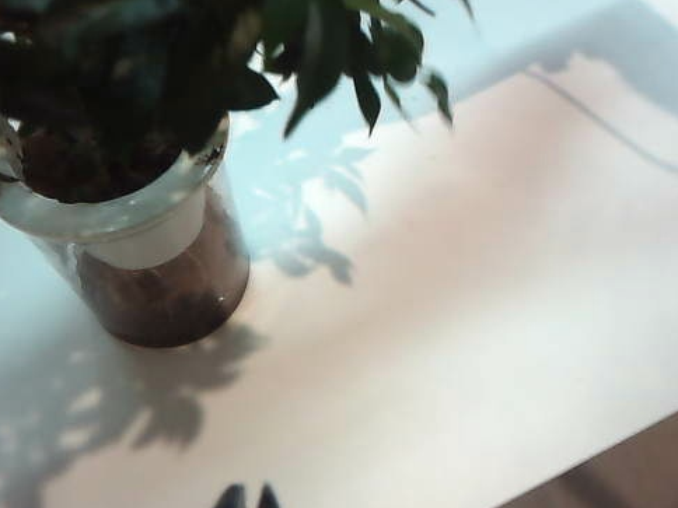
How far into the scene is the surface at [624, 389], counting from the camera?
A. 35.6cm
B. 20.5cm
C. 61.6cm
D. 106.7cm
Answer:
A. 35.6cm
What depth does the camera see the surface at [240, 454] at?
A. 33.9cm
B. 49.1cm
C. 16.2cm
D. 23.4cm
Answer:
A. 33.9cm
The surface at [555, 184] and the surface at [189, 205]: which is further from the camera?
A. the surface at [189, 205]
B. the surface at [555, 184]
Answer:
B. the surface at [555, 184]
What's the depth to the surface at [416, 203]?
A. 86.8cm
B. 41.4cm
Answer:
B. 41.4cm
Say the depth of the surface at [325, 281].
A. 23.7cm
B. 38.8cm
C. 8.8cm
D. 14.5cm
Answer:
B. 38.8cm
